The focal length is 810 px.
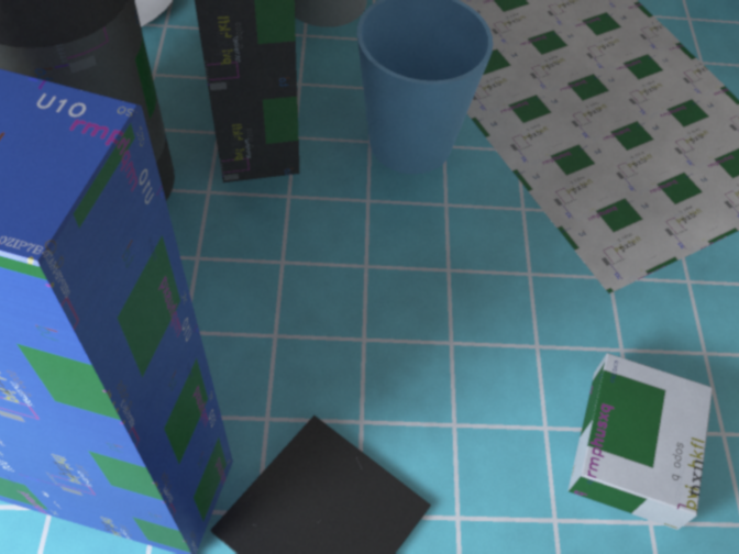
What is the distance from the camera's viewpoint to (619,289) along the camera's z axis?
20.87 inches

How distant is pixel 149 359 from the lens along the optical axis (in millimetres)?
280

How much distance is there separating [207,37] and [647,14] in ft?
1.354

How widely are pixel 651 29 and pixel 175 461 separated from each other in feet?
1.787

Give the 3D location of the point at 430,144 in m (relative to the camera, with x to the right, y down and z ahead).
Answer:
(0.041, -0.089, 0.543)

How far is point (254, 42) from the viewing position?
0.463 meters

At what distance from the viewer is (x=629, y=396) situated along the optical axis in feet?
1.496

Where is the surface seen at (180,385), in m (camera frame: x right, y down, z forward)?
(-0.074, 0.043, 0.323)

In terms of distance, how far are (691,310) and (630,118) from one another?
173 millimetres

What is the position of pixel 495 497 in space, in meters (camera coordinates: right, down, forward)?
(0.071, 0.124, 0.450)

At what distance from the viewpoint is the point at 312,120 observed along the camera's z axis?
1.959 feet

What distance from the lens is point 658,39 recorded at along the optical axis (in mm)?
669

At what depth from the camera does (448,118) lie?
52.2cm

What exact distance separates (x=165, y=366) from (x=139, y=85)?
0.225 metres

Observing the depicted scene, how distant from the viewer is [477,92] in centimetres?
62.2

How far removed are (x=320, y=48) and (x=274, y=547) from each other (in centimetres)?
38.7

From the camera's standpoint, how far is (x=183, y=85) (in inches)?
23.98
